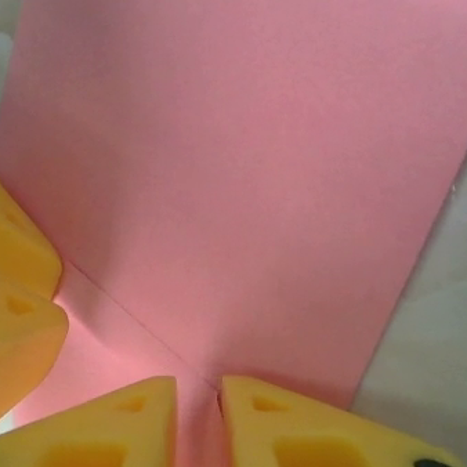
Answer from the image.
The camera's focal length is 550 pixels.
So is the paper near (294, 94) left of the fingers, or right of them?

right

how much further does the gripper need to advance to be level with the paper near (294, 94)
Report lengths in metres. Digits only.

0.018

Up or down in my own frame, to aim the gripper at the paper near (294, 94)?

up

